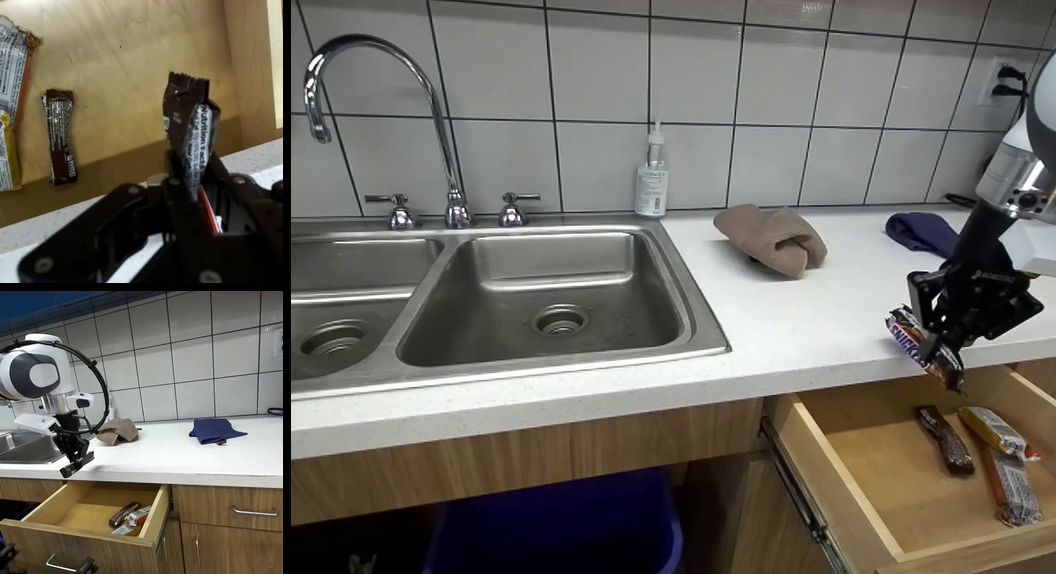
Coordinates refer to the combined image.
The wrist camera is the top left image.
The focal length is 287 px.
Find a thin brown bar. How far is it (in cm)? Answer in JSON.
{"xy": [60, 138], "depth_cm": 32.7}
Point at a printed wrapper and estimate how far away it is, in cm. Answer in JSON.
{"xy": [187, 112], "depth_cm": 13.7}
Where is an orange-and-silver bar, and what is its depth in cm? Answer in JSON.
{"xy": [5, 73], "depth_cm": 29.5}
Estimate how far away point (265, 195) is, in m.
0.122
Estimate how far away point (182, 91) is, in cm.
14.5
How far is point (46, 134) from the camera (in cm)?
35.4
